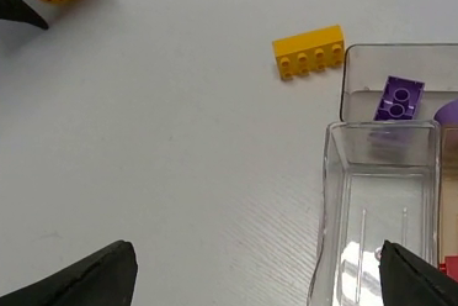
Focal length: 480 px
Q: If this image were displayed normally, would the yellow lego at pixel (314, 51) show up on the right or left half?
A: Right
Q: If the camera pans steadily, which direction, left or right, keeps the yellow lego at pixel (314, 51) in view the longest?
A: Right
